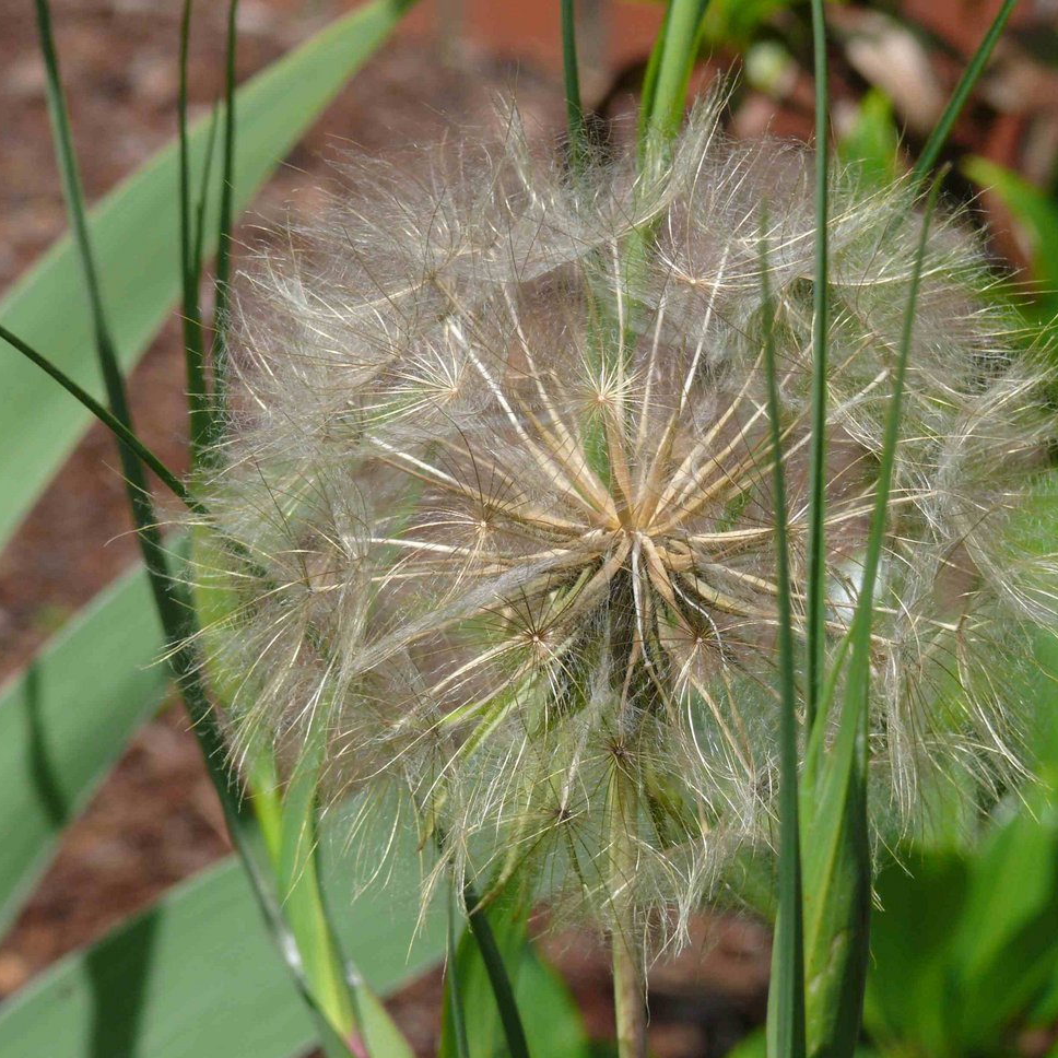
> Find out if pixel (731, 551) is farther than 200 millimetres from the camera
Yes.
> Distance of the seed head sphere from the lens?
Approximately 266 millimetres.
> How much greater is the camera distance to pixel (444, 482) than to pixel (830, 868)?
Approximately 58 millimetres.
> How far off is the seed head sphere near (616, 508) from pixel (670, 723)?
Approximately 27 millimetres.
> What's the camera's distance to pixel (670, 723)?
Approximately 255 millimetres.
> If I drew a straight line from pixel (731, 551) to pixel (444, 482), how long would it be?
Approximately 36 millimetres.
